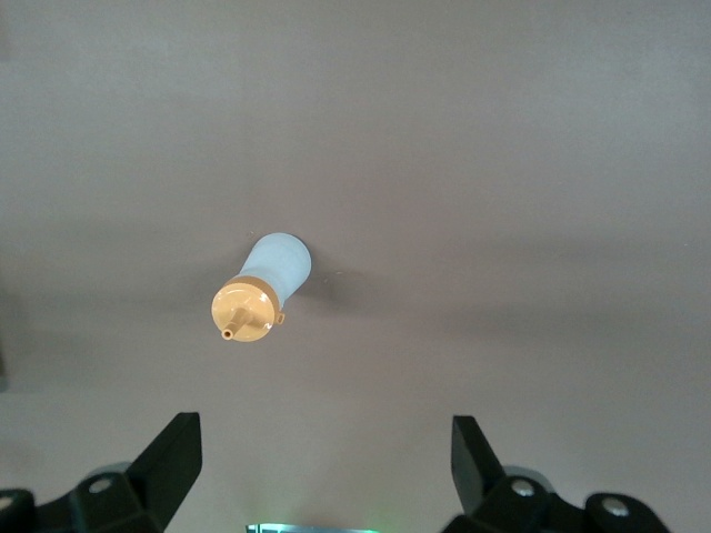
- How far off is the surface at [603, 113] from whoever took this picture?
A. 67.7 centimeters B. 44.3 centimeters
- B
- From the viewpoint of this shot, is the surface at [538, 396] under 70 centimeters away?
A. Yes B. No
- A
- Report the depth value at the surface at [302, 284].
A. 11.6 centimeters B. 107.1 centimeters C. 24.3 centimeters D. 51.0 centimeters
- D
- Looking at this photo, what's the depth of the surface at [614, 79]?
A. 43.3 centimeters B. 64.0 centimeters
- A
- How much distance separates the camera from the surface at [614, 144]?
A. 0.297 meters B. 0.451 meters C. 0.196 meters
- B
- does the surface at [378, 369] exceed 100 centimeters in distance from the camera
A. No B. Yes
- A
